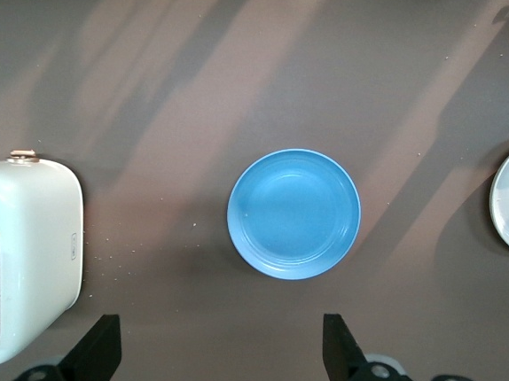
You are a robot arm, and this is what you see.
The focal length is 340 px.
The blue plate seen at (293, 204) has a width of 19.8 centimeters.
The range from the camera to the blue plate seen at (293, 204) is 52.9 centimeters.
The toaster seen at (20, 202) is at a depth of 36.3 centimeters.
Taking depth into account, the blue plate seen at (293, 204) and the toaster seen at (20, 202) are 35.5 centimeters apart.
